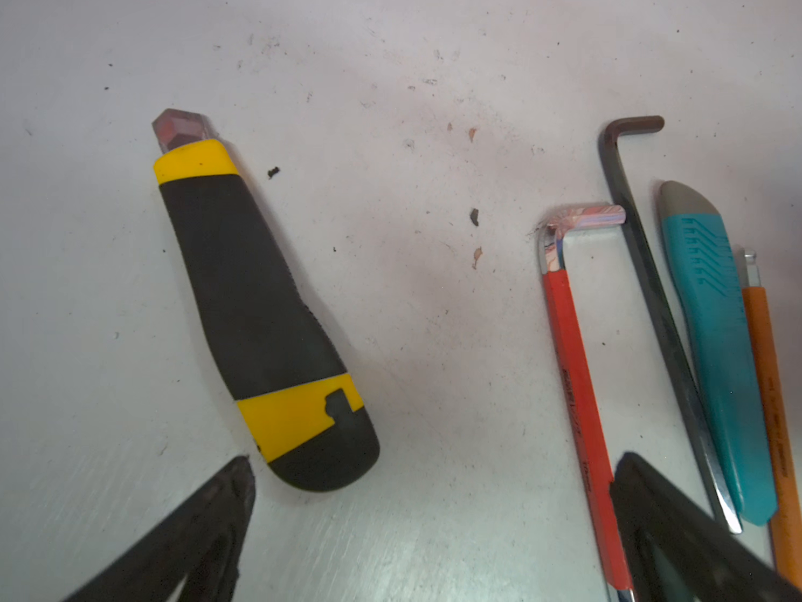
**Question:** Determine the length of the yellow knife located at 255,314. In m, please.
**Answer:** Probably 0.161 m.

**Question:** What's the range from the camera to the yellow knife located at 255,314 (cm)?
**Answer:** It's roughly 13.5 cm from the lens.

